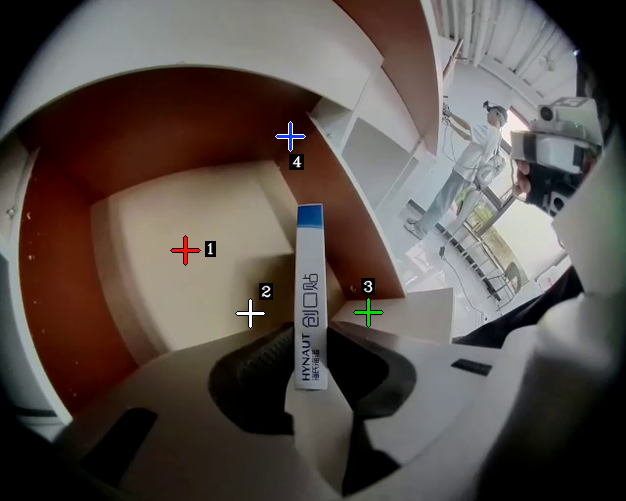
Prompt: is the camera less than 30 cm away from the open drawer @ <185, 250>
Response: yes

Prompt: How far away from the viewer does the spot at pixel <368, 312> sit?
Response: about 17.5 cm

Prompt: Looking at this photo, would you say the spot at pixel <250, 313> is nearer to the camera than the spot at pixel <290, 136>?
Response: yes

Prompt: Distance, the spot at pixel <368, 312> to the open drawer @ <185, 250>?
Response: about 22.4 cm

